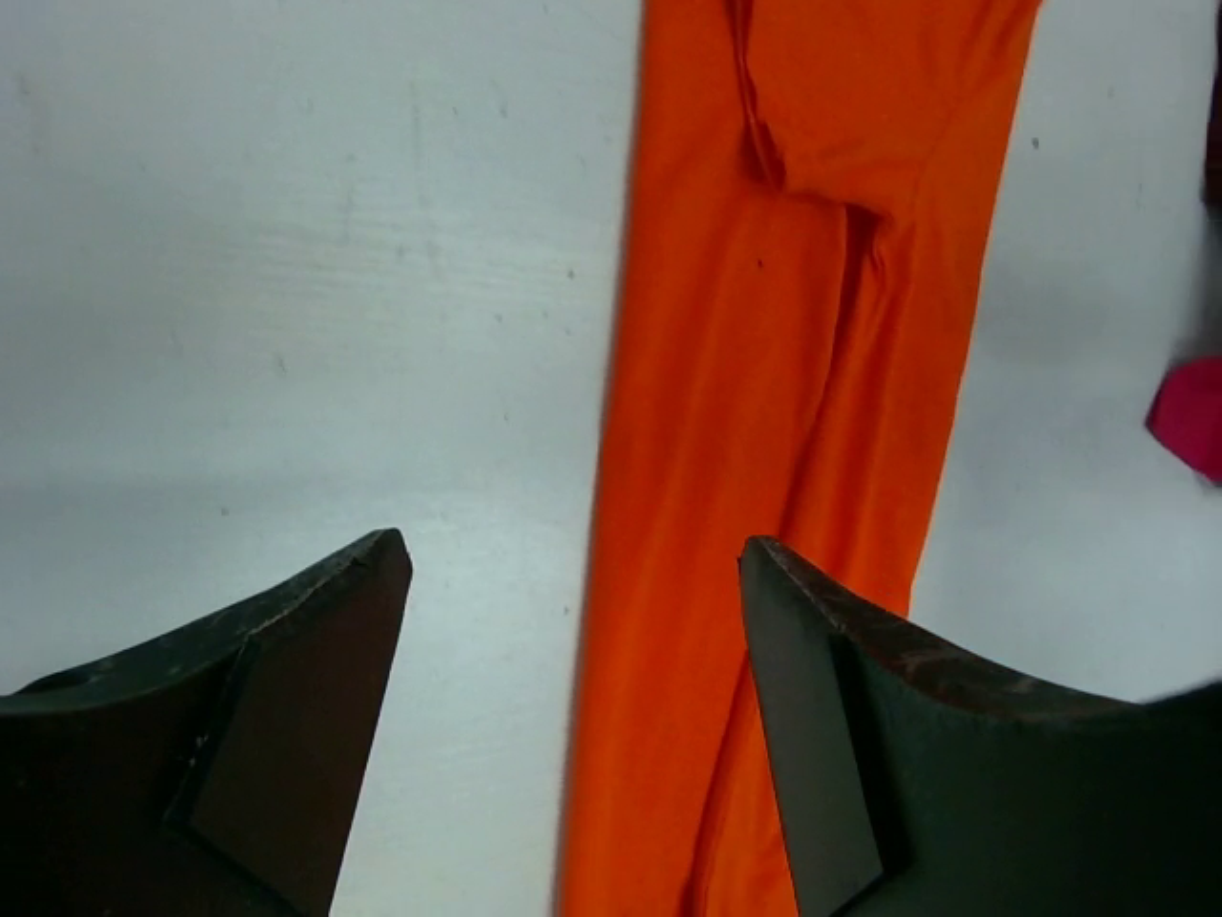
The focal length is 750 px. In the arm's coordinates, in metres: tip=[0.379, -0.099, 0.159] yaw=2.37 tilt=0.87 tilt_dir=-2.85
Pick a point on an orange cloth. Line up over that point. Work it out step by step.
Orange cloth: pixel (821, 148)
Spot straight below the gripper: (388, 461)
Offset right in the picture ~ 0.184 m
Offset up in the picture ~ 0.126 m
Picture right, in the arm's axes = (cos(yaw), sin(yaw)) = (cos(2.37), sin(2.37)) = (-0.717, 0.697)
Picture up, in the arm's axes = (-sin(yaw), cos(yaw)) = (-0.697, -0.717)
Move = offset right * picture right + offset up * picture up = 0.184 * (-0.717, 0.697) + 0.126 * (-0.697, -0.717) = (-0.220, 0.038) m
Goal = tip + move = (0.379, -0.099) + (-0.220, 0.038) = (0.159, -0.061) m
Length of the move = sqrt((-0.220)**2 + 0.038**2) = 0.223 m
Lined up before moving (within 0.02 m)? 0.223 >= 0.02, so no
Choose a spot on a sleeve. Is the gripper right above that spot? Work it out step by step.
Sleeve: pixel (860, 85)
Spot straight below the gripper: (388, 461)
Offset right in the picture ~ 0.204 m
Offset up in the picture ~ 0.155 m
Picture right, in the arm's axes = (cos(yaw), sin(yaw)) = (cos(2.37), sin(2.37)) = (-0.717, 0.697)
Picture up, in the arm's axes = (-sin(yaw), cos(yaw)) = (-0.697, -0.717)
Move = offset right * picture right + offset up * picture up = 0.204 * (-0.717, 0.697) + 0.155 * (-0.697, -0.717) = (-0.254, 0.031) m
Goal = tip + move = (0.379, -0.099) + (-0.254, 0.031) = (0.125, -0.068) m
Length of the move = sqrt((-0.254)**2 + 0.031**2) = 0.256 m
Lined up (within 0.02 m)? 0.256 >= 0.02, so no
